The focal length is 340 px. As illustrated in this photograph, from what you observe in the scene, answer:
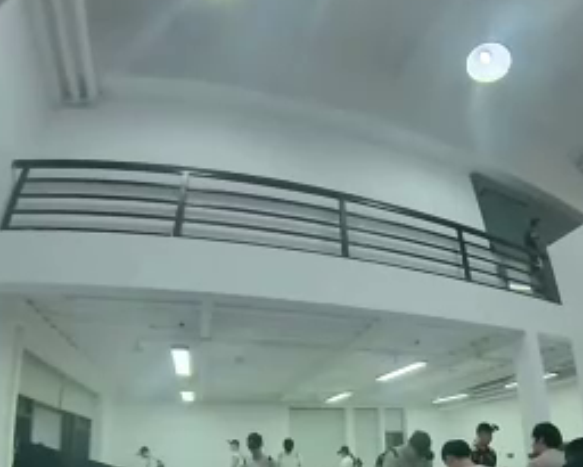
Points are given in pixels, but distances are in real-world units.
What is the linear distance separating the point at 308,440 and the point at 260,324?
12.494ft

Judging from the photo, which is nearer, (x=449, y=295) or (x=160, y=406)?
(x=449, y=295)

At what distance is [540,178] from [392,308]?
496.1 centimetres

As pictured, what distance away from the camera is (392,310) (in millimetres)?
3165

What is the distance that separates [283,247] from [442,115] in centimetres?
375.0

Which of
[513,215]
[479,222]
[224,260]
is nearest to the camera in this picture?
[224,260]

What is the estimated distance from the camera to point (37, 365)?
3.994 meters

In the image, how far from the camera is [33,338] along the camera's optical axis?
11.937 feet

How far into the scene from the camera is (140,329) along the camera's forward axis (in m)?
4.065

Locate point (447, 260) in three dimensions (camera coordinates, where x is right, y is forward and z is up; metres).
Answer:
(1.890, 4.067, -0.248)

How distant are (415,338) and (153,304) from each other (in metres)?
3.470

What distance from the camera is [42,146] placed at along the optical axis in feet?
12.187

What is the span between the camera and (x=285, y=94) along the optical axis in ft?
15.791

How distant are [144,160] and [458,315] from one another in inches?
148.27

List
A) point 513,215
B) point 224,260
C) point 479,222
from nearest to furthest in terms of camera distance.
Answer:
point 224,260 < point 479,222 < point 513,215

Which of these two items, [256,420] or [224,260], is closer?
[224,260]

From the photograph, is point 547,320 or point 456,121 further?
point 456,121

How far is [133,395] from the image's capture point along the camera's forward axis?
629.0 cm

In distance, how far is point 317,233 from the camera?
146.99 inches

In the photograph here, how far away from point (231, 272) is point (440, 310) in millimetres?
2114

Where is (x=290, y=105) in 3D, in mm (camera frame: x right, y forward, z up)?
(-16, 4785, 1690)

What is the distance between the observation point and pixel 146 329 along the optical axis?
4.066 meters

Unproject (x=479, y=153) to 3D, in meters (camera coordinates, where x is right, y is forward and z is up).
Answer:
(2.986, 5.507, 1.450)
